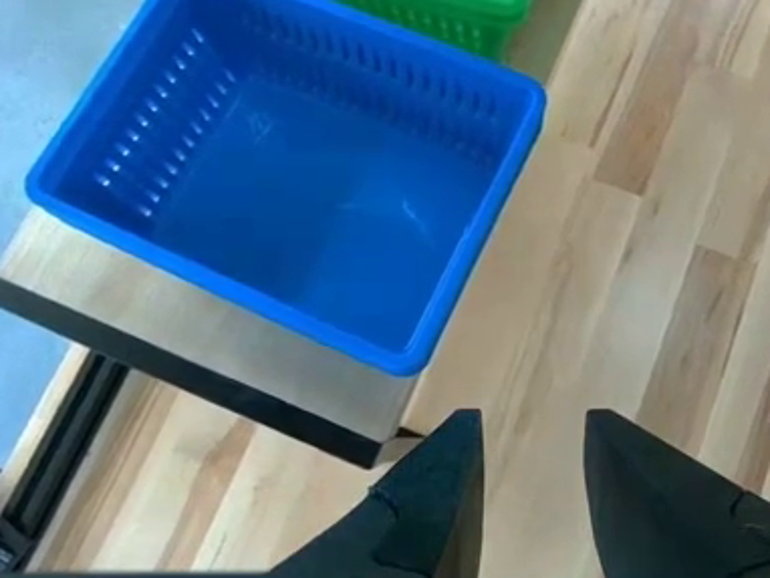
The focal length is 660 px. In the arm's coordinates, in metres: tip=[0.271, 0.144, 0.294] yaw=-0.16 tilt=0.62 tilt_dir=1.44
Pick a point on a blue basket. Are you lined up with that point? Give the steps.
Blue basket: at (289, 172)
Going straight down, the gripper lands at: (515, 493)
Offset right in the image ≈ -0.102 m
Offset up in the image ≈ 0.134 m
Image right, in the arm's axes = (cos(yaw), sin(yaw)) = (cos(-0.16), sin(-0.16)) = (0.987, -0.159)
Image up, in the arm's axes = (-sin(yaw), cos(yaw)) = (0.159, 0.987)
Move = offset right × image right + offset up × image up = -0.102 × (0.987, -0.159) + 0.134 × (0.159, 0.987) = (-0.079, 0.148) m
New position = tip + move = (0.271, 0.144) + (-0.079, 0.148) = (0.192, 0.292) m
Distance to move = √((-0.079)² + 0.148²) = 0.168 m
Lined up (within 0.02 m)? 0.168 ≥ 0.02, so no
